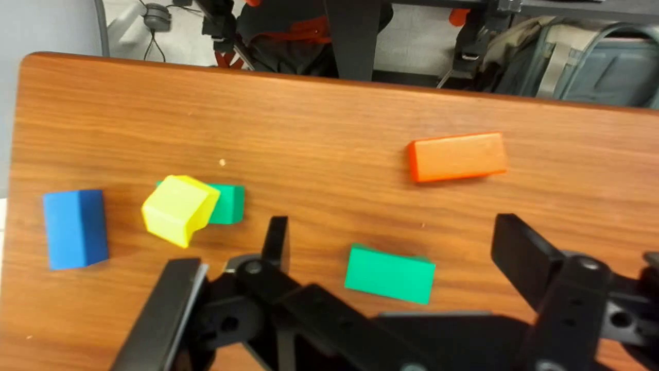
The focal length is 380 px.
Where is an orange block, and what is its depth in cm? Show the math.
Position in the image: (461, 156)
Edge pixels: (410, 162), (505, 152)
Span in the image = √((505 - 410)² + (162 - 152)²) = 96 px
True span ≈ 6.9 cm
Distance from the camera = focal length · true span / span in the image = 380 · 6.9 / 96 = 27.3 cm
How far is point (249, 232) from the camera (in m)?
0.313
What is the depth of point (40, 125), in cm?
32.6
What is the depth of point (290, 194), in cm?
30.9
